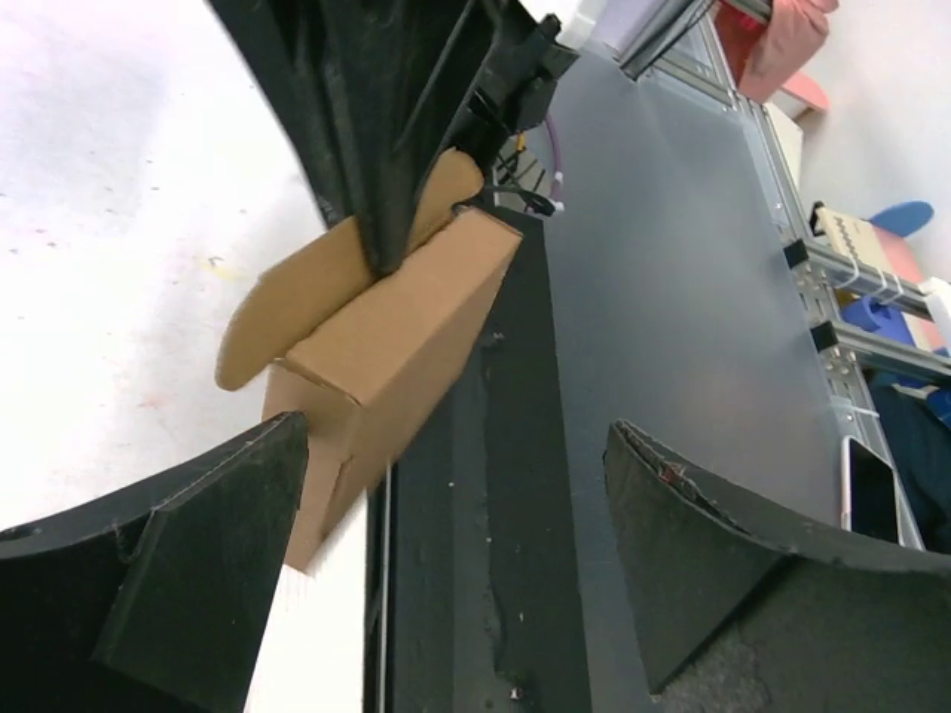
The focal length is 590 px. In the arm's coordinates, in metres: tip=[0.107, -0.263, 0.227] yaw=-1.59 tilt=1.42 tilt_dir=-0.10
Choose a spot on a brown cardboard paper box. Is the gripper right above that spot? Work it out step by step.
Brown cardboard paper box: at (367, 378)
Spot straight below the gripper: (291, 565)
Error right in the image: about -0.022 m, ignoring height (the point only appears right of the landing spot because of the viewpoint)
Error up in the image: about 0.012 m
Image right, in the arm's axes = (cos(yaw), sin(yaw)) = (cos(-1.59), sin(-1.59)) = (-0.019, -1.000)
Image up, in the arm's axes = (-sin(yaw), cos(yaw)) = (1.000, -0.019)
Move = error right * image right + error up * image up = -0.022 * (-0.019, -1.000) + 0.012 * (1.000, -0.019) = (0.012, 0.022) m
Target = tip + move = (0.107, -0.263) + (0.012, 0.022) = (0.119, -0.241) m
Distance to move = sqrt(0.012^2 + 0.022^2) = 0.025 m
Lined up (within 0.02 m)? 0.025 >= 0.02, so no
